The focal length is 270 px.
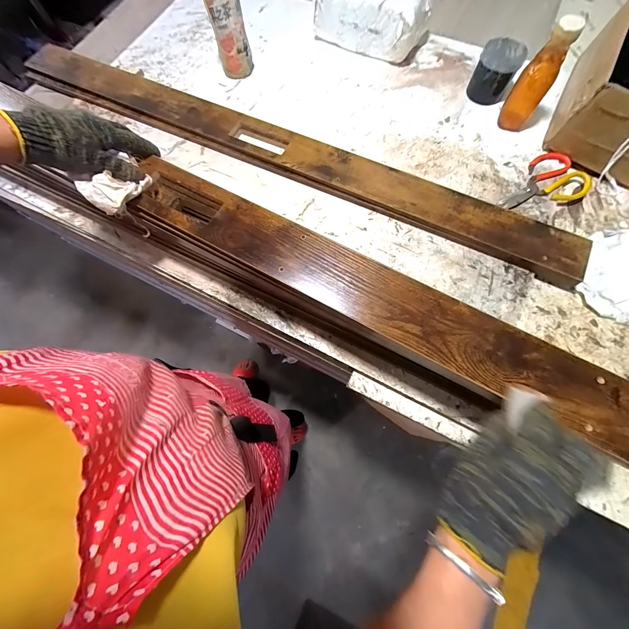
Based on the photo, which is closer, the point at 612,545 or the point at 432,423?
the point at 432,423

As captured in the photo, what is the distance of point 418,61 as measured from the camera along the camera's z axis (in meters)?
0.642

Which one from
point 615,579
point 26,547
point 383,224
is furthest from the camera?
point 615,579

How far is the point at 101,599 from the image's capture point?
13.9cm

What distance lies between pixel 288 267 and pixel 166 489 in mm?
255

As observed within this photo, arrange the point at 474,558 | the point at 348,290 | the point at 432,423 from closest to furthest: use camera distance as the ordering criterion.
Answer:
1. the point at 474,558
2. the point at 348,290
3. the point at 432,423

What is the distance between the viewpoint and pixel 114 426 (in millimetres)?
184

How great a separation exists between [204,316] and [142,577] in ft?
4.710

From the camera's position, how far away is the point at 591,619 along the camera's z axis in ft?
3.418

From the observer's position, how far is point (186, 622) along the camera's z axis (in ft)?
0.542

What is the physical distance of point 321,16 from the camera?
0.621 meters

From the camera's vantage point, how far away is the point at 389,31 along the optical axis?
58.7 cm

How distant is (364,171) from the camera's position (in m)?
0.519

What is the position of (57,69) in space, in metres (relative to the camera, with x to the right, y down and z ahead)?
(-0.646, -0.617, 0.680)

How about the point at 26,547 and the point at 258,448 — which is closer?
the point at 26,547

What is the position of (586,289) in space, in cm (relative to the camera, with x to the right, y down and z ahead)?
(47.3, -4.3, 47.1)

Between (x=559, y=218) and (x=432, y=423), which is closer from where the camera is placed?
(x=432, y=423)

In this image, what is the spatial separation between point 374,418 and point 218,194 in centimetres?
110.5

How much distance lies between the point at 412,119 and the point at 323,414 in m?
1.131

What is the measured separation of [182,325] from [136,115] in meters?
1.076

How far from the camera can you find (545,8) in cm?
68.1

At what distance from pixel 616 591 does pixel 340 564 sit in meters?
1.094

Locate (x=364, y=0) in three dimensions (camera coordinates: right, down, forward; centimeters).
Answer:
(10.5, -65.1, 56.1)
